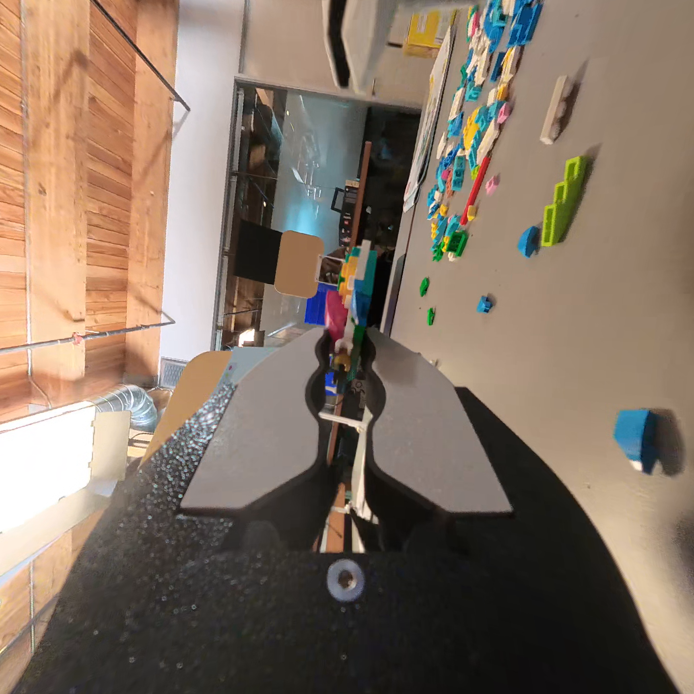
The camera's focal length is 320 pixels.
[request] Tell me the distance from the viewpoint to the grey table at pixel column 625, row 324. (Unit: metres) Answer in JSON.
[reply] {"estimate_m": 0.10}
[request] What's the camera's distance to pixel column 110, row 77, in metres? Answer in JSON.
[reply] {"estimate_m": 3.23}
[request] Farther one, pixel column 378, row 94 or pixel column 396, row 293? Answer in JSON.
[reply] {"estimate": "pixel column 378, row 94"}
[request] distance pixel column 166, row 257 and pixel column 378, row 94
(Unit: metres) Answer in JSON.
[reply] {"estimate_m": 3.08}
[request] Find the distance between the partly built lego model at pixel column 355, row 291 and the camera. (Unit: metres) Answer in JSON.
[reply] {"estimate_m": 0.11}
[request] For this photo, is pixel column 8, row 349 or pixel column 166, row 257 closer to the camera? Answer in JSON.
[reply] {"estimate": "pixel column 8, row 349"}
